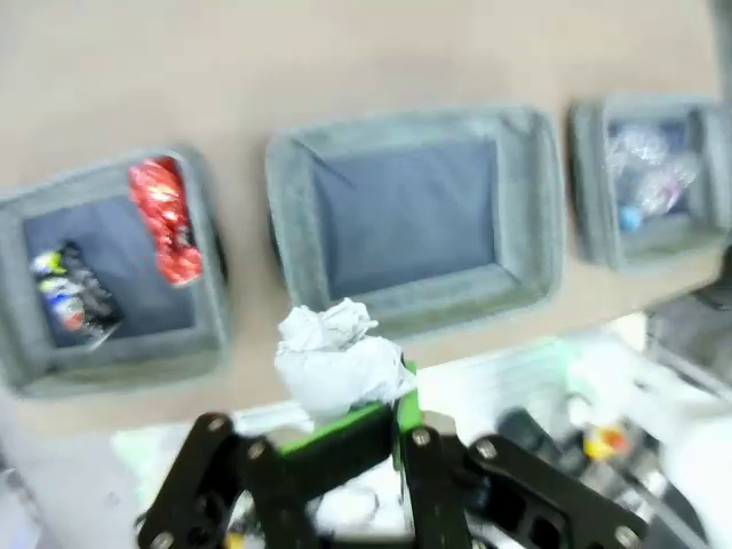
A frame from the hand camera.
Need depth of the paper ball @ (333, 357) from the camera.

5.0 in

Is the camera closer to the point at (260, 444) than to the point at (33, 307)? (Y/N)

Y

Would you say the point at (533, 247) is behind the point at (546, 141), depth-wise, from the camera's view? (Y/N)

Y

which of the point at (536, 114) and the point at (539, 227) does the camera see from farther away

the point at (539, 227)

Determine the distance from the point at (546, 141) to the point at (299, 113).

10.1 in

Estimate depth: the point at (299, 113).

15.6 in

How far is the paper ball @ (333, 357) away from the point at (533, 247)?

15.3 in

